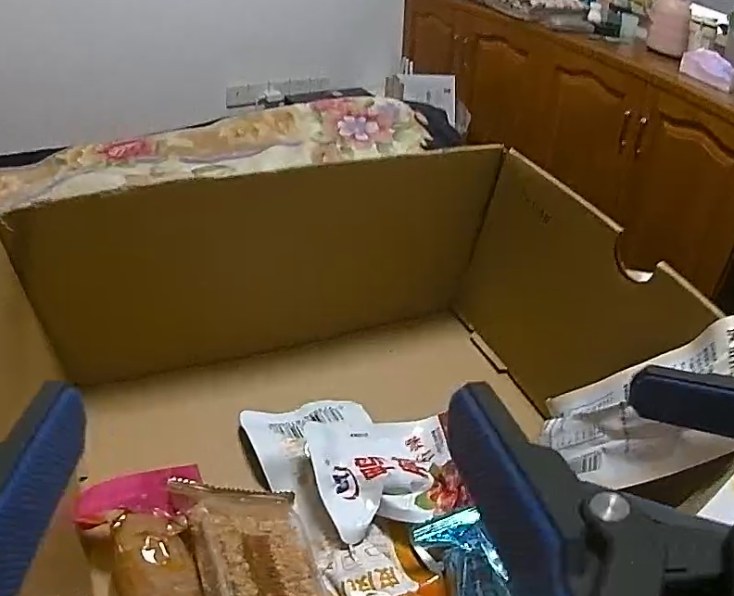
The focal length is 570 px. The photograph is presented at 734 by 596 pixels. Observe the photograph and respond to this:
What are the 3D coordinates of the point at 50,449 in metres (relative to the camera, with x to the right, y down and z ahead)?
(-0.053, 0.028, 0.085)

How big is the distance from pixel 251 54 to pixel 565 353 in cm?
196.0

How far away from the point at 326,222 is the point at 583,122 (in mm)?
1473

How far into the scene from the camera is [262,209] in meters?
0.30

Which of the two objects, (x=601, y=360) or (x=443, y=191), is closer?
(x=601, y=360)

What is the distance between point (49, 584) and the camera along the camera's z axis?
16.8cm

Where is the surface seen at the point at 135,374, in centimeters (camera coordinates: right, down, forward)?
(-13.7, 4.9, 32.2)

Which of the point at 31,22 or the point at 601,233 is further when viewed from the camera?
the point at 31,22

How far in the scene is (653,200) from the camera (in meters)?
1.41

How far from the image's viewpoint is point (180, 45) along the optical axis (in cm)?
179.5

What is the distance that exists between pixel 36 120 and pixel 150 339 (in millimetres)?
1821

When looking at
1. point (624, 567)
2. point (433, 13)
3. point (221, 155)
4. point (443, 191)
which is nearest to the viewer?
point (624, 567)

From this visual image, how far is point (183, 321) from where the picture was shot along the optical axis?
31.4cm

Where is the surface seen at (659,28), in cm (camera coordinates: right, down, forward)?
(90.9, -75.4, 139.7)

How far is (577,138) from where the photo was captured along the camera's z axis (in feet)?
5.21

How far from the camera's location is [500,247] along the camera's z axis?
1.184 ft

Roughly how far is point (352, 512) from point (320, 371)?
0.388ft

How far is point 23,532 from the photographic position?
0.230ft

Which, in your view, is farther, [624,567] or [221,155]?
[221,155]

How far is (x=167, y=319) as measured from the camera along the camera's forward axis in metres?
0.31

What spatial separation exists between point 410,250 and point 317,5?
1937 mm

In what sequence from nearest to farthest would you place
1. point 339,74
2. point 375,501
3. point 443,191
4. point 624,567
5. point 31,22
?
point 624,567, point 375,501, point 443,191, point 31,22, point 339,74

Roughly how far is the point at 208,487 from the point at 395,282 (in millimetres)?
183
